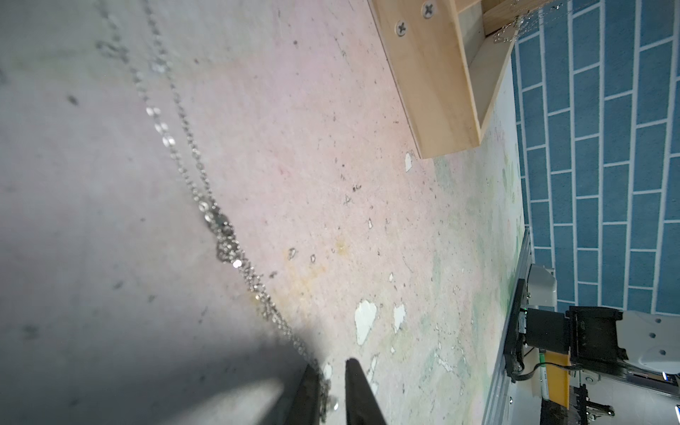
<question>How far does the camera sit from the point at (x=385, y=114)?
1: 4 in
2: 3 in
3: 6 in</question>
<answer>3</answer>
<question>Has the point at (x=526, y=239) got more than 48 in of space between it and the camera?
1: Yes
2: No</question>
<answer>2</answer>
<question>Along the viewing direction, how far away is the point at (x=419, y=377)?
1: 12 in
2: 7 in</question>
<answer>2</answer>
